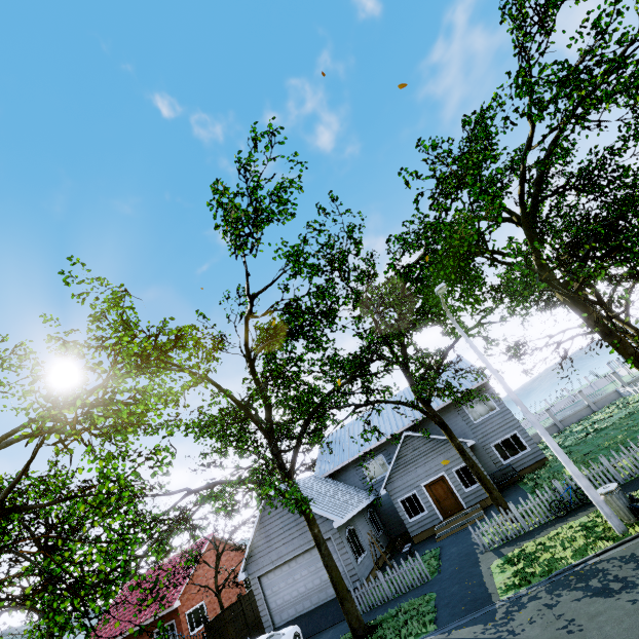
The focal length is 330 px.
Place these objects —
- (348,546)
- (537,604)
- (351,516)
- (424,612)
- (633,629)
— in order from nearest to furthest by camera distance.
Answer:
1. (633,629)
2. (537,604)
3. (424,612)
4. (348,546)
5. (351,516)

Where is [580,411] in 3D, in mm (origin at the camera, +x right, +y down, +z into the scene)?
(24469, 8627, 30912)

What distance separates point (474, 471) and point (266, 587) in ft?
42.6

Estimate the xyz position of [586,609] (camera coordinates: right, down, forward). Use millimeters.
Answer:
(6120, 6670, 7567)

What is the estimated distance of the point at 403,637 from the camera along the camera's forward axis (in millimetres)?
10816

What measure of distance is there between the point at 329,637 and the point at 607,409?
93.6ft

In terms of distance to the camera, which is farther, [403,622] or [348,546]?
[348,546]

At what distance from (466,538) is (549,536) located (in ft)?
17.6

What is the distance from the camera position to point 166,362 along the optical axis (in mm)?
13063

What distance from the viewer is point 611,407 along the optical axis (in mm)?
27902

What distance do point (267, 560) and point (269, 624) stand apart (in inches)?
112

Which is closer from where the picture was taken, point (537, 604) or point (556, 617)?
point (556, 617)

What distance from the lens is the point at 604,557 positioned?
9.16 meters

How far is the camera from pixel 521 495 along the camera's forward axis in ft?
59.1

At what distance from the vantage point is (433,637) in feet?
32.7

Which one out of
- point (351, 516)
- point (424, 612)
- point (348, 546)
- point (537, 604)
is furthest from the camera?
point (351, 516)

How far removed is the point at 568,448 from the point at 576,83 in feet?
75.5

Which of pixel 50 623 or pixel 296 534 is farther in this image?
pixel 296 534

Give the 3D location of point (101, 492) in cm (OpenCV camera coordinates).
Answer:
(-502, 398, 750)

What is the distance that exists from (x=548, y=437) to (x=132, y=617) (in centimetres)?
3158

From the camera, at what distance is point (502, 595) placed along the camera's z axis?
1007 cm

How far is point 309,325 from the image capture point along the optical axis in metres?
16.4

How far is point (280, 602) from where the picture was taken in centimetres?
1760
